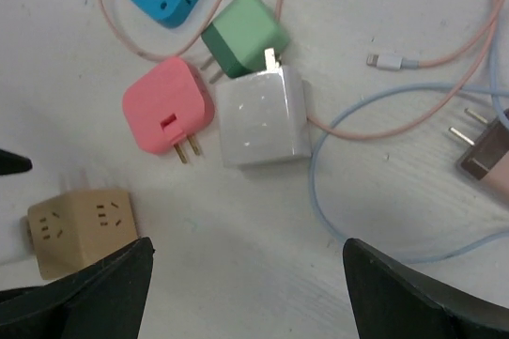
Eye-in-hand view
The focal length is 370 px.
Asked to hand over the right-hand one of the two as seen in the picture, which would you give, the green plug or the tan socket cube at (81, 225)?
the green plug

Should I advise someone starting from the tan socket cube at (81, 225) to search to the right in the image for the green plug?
yes

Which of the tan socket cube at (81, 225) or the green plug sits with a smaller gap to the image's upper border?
the green plug

